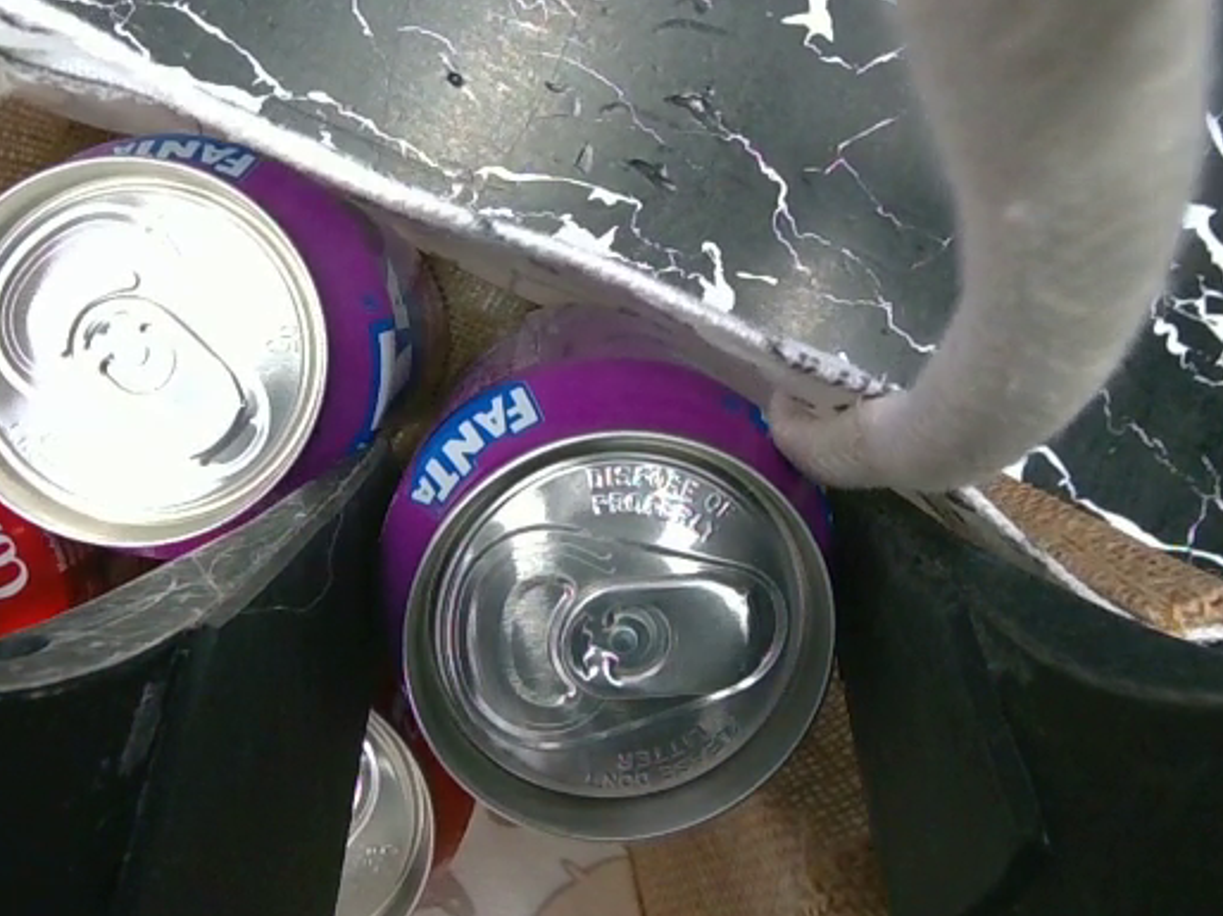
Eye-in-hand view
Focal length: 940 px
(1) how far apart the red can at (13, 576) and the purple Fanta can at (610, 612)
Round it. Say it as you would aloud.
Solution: four inches
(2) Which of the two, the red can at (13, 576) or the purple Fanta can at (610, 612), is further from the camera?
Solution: the red can
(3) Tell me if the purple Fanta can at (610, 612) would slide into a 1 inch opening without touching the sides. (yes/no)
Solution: no
